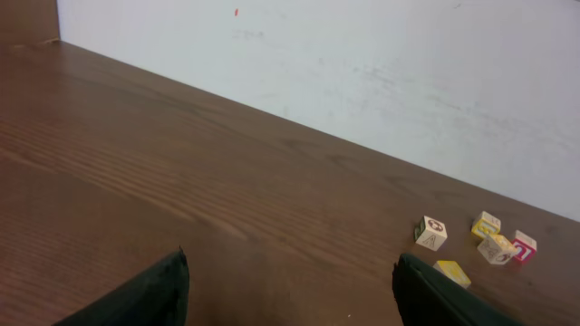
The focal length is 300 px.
Right now, the lettered block at (430, 230) is 34.6 cm from the gripper tips.
